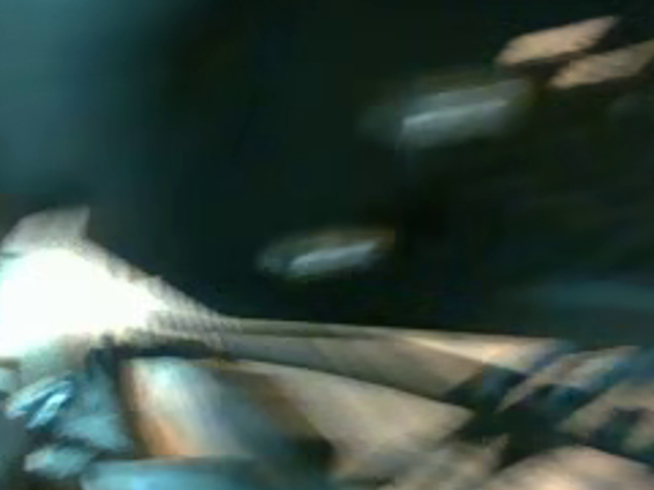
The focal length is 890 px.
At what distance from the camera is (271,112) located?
0.203ft

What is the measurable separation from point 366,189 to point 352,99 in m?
0.011

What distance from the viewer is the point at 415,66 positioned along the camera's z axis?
0.195 feet

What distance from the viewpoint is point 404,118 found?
0.064m

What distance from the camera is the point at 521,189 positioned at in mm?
73

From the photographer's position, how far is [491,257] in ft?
0.267

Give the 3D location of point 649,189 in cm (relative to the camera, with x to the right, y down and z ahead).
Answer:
(2.3, -0.4, 7.3)

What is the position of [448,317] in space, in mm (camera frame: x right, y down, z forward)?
(11, 7, 89)

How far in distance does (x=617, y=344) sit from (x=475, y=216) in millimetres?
22

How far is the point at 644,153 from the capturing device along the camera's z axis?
0.228 feet

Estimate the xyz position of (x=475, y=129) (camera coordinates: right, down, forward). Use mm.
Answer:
(10, -8, 66)

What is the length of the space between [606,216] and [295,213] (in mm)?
24

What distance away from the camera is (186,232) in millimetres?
75

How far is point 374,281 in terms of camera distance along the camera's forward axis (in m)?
0.084

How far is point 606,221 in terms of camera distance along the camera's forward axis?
0.252 ft

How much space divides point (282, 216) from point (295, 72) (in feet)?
0.058
